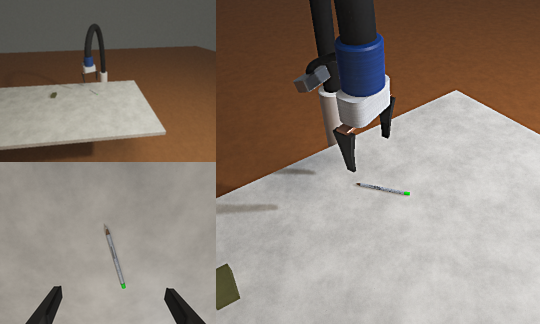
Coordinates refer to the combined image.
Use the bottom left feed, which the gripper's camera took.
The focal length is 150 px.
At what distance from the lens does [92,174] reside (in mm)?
206

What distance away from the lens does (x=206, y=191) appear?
0.725 feet

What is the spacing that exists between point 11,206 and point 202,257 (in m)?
0.326

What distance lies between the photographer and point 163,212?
230 mm

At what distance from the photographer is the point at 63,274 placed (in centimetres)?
26.2

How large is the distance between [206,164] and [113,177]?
0.437ft

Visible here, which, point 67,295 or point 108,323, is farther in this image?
point 108,323

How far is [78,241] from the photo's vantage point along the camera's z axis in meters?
0.241

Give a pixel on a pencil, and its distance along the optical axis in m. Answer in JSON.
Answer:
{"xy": [115, 258], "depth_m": 0.247}

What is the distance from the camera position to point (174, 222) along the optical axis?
0.237 metres

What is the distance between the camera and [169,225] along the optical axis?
0.779 feet

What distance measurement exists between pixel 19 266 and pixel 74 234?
0.116m

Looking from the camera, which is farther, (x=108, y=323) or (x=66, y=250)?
(x=108, y=323)

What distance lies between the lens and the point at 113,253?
0.799 ft

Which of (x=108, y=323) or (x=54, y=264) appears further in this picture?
(x=108, y=323)

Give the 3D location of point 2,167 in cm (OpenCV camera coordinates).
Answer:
(-14.6, -10.4, 19.8)

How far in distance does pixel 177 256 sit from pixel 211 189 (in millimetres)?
116

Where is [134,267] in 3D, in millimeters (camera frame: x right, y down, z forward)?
(48, 44, 263)
